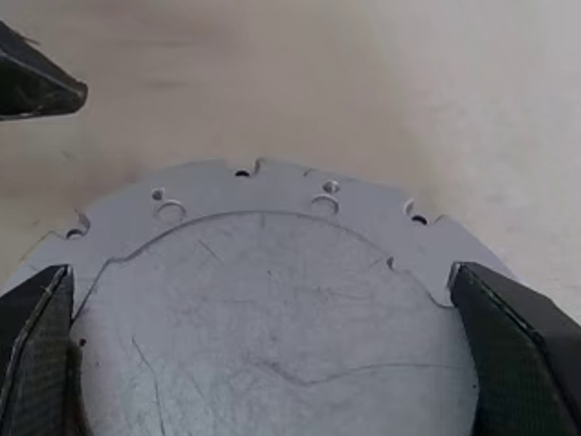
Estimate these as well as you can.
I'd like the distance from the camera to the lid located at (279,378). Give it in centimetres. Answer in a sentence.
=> From where the picture was taken, the lid located at (279,378) is about 9.7 cm away.
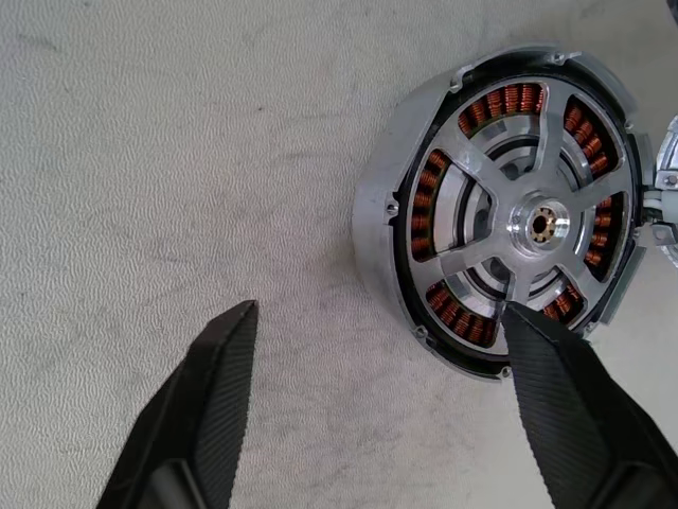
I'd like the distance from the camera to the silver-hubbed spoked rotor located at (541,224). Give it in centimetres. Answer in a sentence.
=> From where the picture was taken, the silver-hubbed spoked rotor located at (541,224) is about 12.1 cm away.
